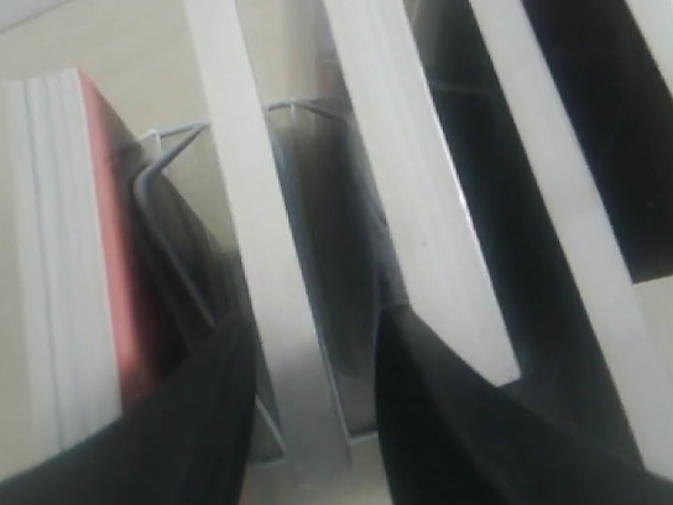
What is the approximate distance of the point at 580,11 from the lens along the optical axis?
152 mm

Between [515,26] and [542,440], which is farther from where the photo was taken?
[515,26]

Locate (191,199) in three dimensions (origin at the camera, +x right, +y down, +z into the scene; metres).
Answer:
(-0.083, -0.030, 0.346)

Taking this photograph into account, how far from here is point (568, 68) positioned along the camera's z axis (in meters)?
0.164

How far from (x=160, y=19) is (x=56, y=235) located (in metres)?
0.285

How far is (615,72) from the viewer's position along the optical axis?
146mm

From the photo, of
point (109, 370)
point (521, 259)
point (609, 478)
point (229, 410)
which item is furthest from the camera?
point (521, 259)

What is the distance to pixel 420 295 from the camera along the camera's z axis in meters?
0.120

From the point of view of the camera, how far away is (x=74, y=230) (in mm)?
121

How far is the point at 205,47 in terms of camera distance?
13.2 cm

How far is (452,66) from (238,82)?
0.058 meters

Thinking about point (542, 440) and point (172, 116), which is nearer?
point (542, 440)

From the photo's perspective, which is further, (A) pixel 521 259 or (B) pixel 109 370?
(A) pixel 521 259

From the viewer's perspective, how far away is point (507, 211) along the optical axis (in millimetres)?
143

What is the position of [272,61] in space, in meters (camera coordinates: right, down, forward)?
(-0.038, -0.114, 0.357)

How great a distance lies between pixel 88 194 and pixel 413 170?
0.067m

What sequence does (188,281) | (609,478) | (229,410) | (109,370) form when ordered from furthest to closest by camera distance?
(188,281), (109,370), (229,410), (609,478)

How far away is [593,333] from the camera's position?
120mm

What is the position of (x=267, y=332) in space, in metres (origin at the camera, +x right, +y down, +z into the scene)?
(-0.014, 0.016, 0.120)

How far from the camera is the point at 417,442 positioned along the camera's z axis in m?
0.091

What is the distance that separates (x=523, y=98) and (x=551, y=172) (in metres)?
0.017

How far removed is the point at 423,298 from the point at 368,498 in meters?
0.225

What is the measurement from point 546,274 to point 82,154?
10.1 centimetres
